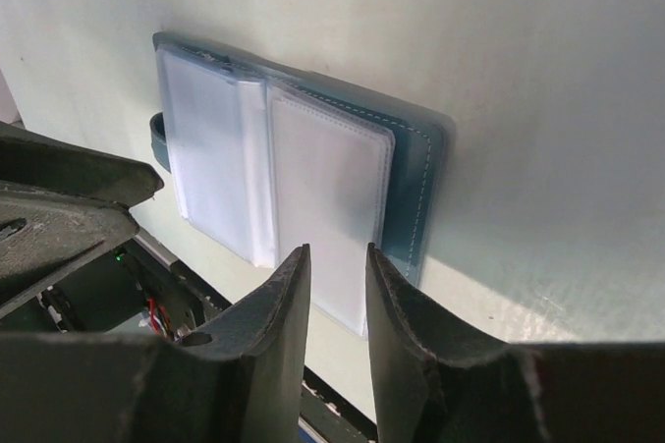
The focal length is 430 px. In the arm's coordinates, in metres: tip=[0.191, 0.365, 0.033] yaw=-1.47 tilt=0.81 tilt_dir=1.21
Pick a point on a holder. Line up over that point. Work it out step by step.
Holder: at (314, 179)
Spot straight below the gripper: (362, 240)
Offset right in the image ≈ -0.023 m
Offset up in the image ≈ 0.017 m
Image right, in the arm's axes = (cos(yaw), sin(yaw)) = (cos(-1.47), sin(-1.47)) = (0.101, -0.995)
Image up, in the arm's axes = (-sin(yaw), cos(yaw)) = (0.995, 0.101)
Move = offset right × image right + offset up × image up = -0.023 × (0.101, -0.995) + 0.017 × (0.995, 0.101) = (0.015, 0.025) m
New position = tip + move = (0.191, 0.365) + (0.015, 0.025) = (0.206, 0.390) m
Distance to move = √(0.015² + 0.025²) = 0.029 m
Lined up before moving (within 0.02 m)? 0.029 ≥ 0.02, so no
